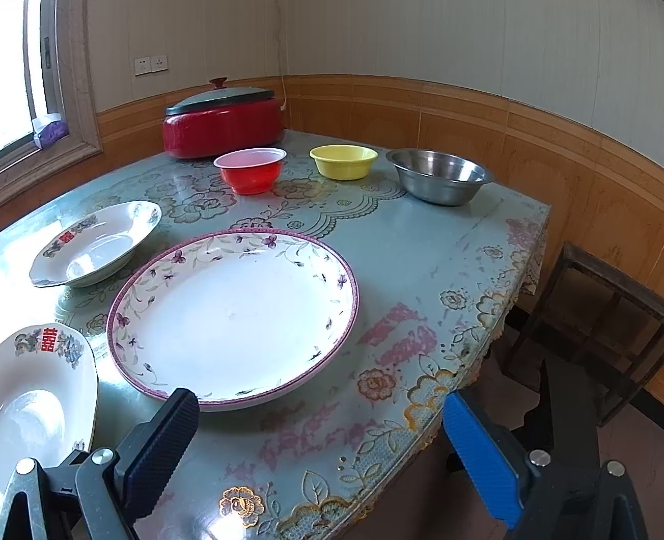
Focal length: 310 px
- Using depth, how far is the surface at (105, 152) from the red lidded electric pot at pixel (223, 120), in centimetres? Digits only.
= 94
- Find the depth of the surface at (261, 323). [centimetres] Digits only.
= 24
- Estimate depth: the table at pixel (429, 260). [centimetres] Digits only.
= 33
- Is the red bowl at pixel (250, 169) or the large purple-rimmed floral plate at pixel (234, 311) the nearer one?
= large purple-rimmed floral plate
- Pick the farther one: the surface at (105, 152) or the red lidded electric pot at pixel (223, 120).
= surface at (105, 152)
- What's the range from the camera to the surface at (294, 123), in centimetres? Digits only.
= 181
